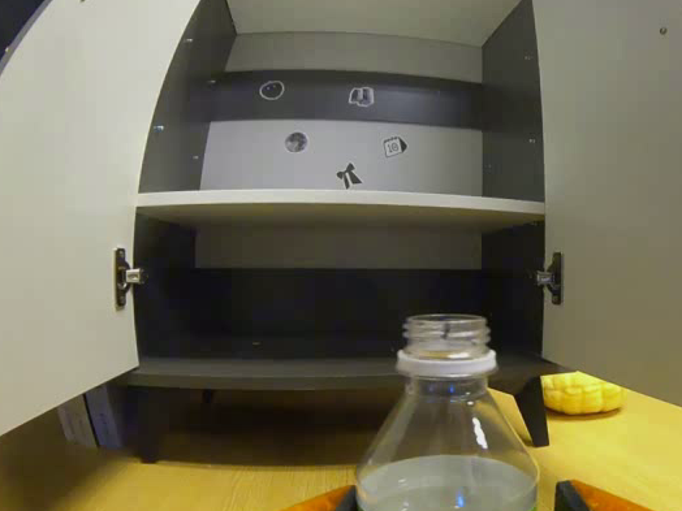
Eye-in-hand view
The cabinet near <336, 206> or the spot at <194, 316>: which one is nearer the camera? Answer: cabinet near <336, 206>
